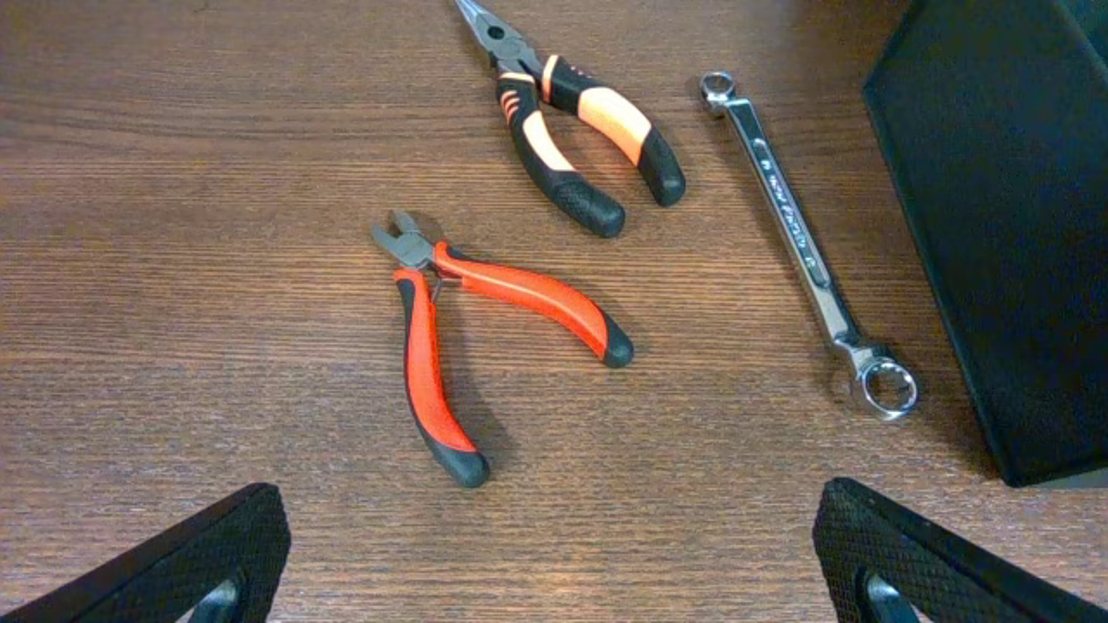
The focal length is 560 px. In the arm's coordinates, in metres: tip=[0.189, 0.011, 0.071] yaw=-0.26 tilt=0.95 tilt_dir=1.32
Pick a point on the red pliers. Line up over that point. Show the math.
Red pliers: pixel (516, 286)
Spot straight below the gripper: (556, 556)
Offset right in the image ≈ -0.014 m
Offset up in the image ≈ 0.087 m
Image right, in the arm's axes = (cos(yaw), sin(yaw)) = (cos(-0.26), sin(-0.26)) = (0.966, -0.257)
Image up, in the arm's axes = (-sin(yaw), cos(yaw)) = (0.257, 0.966)
Move = offset right * image right + offset up * image up = -0.014 * (0.966, -0.257) + 0.087 * (0.257, 0.966) = (0.009, 0.088) m
Target = tip + move = (0.189, 0.011) + (0.009, 0.088) = (0.198, 0.099) m
Length of the move = sqrt(0.009^2 + 0.088^2) = 0.088 m
Already lined up (within 0.02 m)? 0.088 >= 0.02, so no
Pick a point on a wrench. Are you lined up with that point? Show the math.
Wrench: pixel (883, 381)
Spot straight below the gripper: (556, 556)
Offset right in the image ≈ 0.114 m
Offset up in the image ≈ 0.055 m
Image right, in the arm's axes = (cos(yaw), sin(yaw)) = (cos(-0.26), sin(-0.26)) = (0.966, -0.257)
Image up, in the arm's axes = (-sin(yaw), cos(yaw)) = (0.257, 0.966)
Move = offset right * image right + offset up * image up = 0.114 * (0.966, -0.257) + 0.055 * (0.257, 0.966) = (0.124, 0.024) m
Target = tip + move = (0.189, 0.011) + (0.124, 0.024) = (0.313, 0.035) m
Length of the move = sqrt(0.124^2 + 0.024^2) = 0.126 m
Lined up (within 0.02 m)? 0.126 >= 0.02, so no
